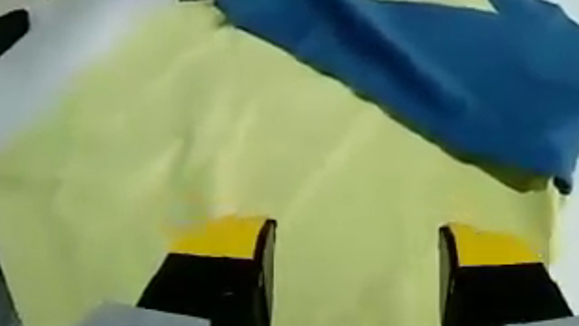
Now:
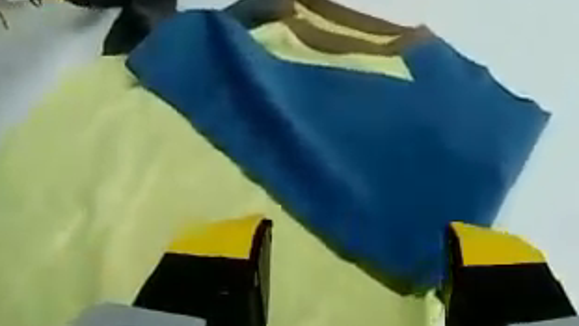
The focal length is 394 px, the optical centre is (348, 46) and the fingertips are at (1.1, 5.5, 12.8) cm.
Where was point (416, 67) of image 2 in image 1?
[499, 4]
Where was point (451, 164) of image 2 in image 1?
[544, 86]
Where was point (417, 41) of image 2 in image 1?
out of view
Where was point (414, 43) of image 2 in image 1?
out of view
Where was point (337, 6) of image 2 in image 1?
out of view
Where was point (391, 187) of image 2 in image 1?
[500, 100]
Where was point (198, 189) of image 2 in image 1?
[307, 111]
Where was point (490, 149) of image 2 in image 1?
[575, 73]
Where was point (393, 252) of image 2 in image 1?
[511, 153]
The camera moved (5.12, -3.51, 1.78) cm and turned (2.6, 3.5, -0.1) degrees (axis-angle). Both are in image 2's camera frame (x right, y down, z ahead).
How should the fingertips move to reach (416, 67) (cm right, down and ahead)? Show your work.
Same point in image 1: (499, 4)
Lens distortion: too large to triangulate
Depth ≈ 28.1 cm
Right of the camera = (x - centre x) × depth / focal length = (416 - 348) × 28.1 / 394 = 4.8 cm
Down from the camera = (y - centre y) × depth / focal length = (67 - 46) × 28.1 / 394 = 1.5 cm
From the fingertips = (right, down, depth) - fingertips = (4.8, 1.5, 28.1) - (1.1, 5.5, 12.8) = (3.7, -4.0, 15.3) cm
Between the fingers? no
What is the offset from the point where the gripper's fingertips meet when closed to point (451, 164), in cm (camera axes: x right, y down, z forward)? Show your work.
Same point in image 1: (544, 86)
Lens distortion: too large to triangulate
Depth ≈ 21.2 cm
Right of the camera ≈ 5.9 cm
Down from the camera ≈ 6.8 cm
From the fingertips = (right, down, depth) - fingertips = (5.9, 6.8, 21.2) - (1.1, 5.5, 12.8) = (4.8, 1.3, 8.4) cm
Between the fingers? no
